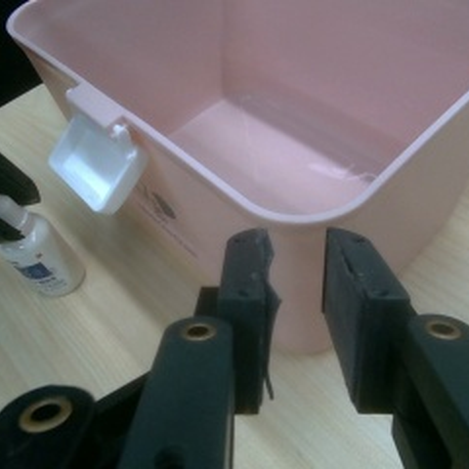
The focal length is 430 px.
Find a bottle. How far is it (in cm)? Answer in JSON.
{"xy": [42, 256], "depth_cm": 23.8}
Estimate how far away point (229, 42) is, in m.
0.33
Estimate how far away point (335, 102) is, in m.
0.30
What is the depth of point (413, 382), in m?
0.07
